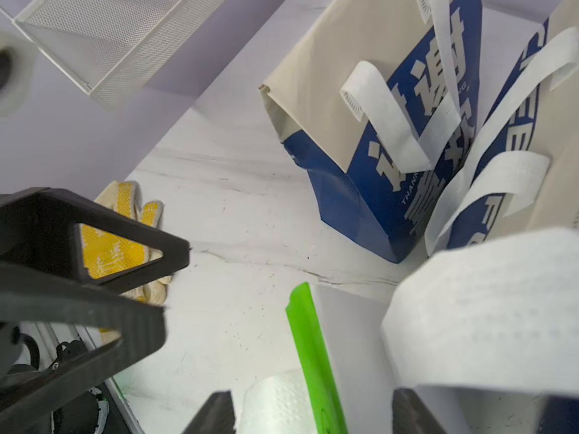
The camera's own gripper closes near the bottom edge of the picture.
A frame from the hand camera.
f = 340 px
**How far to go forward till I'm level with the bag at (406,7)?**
21.4 centimetres along the approach axis.

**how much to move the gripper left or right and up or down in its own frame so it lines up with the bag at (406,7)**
It's 6.7 centimetres right and 10.4 centimetres up.

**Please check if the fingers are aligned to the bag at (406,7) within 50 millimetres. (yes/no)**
No

